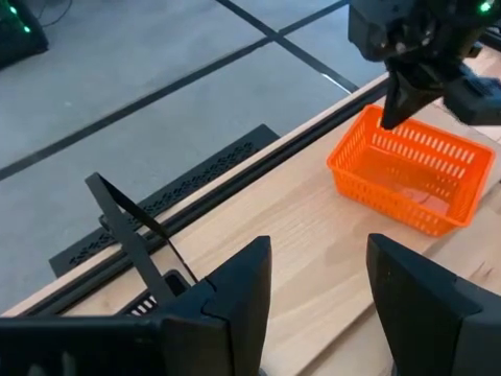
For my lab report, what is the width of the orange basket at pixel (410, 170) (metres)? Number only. 0.159
